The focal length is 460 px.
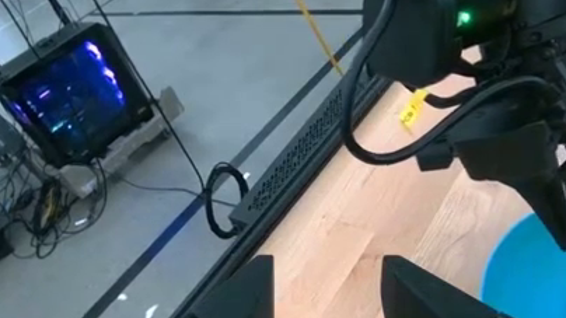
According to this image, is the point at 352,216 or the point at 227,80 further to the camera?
the point at 227,80

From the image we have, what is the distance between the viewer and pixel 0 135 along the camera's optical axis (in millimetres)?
2445

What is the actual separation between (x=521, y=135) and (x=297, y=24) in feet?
9.88

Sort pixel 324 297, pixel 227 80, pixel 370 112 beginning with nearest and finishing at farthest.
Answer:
pixel 324 297 → pixel 370 112 → pixel 227 80

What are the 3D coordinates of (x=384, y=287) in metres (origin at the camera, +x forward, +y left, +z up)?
(0.101, -0.023, -0.030)

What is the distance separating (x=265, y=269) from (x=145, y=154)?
2.48m

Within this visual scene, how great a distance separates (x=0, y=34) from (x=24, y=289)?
1810 millimetres

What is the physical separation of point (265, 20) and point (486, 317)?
344.4cm

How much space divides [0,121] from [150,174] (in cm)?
86.5

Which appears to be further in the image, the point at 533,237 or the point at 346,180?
the point at 346,180

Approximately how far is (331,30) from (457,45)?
2.76 m

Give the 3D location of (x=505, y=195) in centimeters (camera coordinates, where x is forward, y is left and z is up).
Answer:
(45.7, -22.7, -3.7)

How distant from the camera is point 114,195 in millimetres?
2261

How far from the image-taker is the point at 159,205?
6.838ft

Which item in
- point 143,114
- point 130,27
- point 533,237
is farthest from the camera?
point 130,27

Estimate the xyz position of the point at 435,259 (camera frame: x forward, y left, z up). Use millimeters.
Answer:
(424, -145, -97)

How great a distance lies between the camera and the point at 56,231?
2.19 m

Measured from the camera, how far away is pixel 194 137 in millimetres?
2444

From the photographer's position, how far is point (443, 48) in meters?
0.23

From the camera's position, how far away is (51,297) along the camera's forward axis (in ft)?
6.08

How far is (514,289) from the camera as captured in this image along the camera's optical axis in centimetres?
35.7

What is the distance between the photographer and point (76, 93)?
7.119 ft

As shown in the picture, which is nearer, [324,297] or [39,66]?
[324,297]
